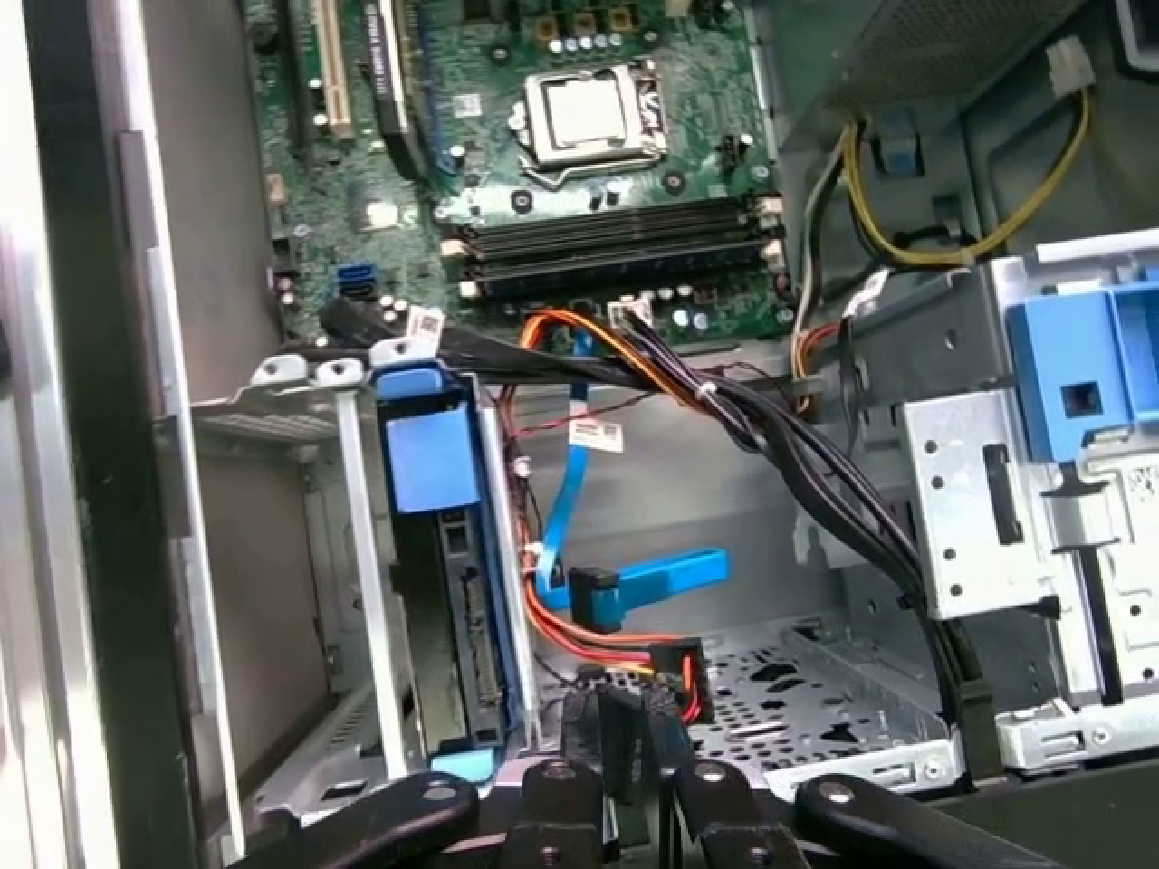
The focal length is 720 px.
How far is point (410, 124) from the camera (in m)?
0.29
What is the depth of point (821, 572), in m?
0.36
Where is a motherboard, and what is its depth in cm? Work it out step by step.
Location: (484, 162)
Endpoints: (267, 171), (775, 171)
Span in pixels = 775 - 267 = 508 px
True span ~ 24.6 cm
Distance = focal length * true span / span in pixels = 720 * 24.6 / 508 = 34.9 cm
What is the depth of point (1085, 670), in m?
0.20
